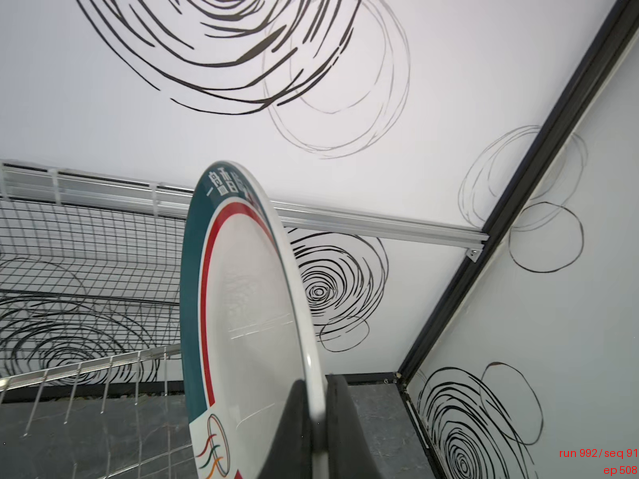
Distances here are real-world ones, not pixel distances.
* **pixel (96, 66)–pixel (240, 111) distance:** 16.2 centimetres.
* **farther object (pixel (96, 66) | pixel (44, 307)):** Pixel (44, 307).
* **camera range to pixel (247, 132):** 37.1 centimetres.
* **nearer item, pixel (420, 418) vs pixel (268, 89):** Pixel (268, 89).
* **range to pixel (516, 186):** 49.0 centimetres.
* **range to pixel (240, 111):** 35.6 centimetres.
